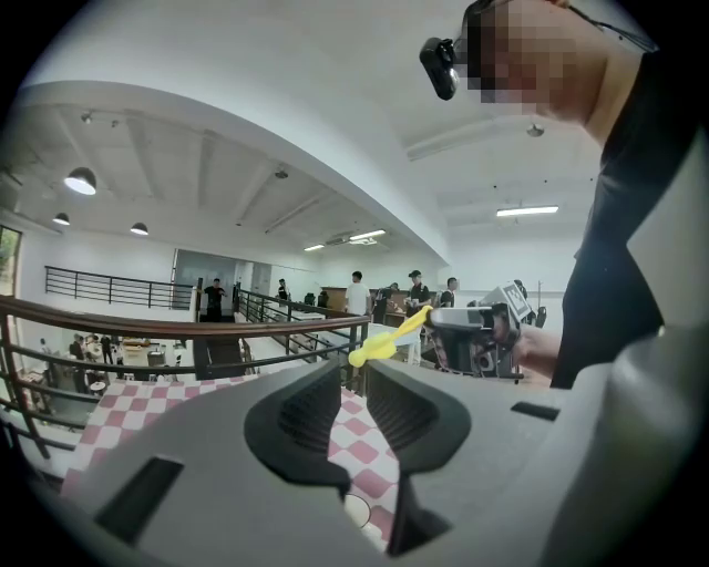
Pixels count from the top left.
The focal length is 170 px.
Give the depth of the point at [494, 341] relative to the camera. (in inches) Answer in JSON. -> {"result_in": 7.8}
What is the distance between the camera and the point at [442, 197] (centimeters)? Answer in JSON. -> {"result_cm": 325.2}
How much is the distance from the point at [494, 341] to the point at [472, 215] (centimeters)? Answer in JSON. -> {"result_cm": 460.9}
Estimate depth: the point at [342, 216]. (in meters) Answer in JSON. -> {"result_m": 4.695}
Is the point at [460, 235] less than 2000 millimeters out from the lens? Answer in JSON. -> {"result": false}
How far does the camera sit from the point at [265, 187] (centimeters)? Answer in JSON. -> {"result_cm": 347.0}
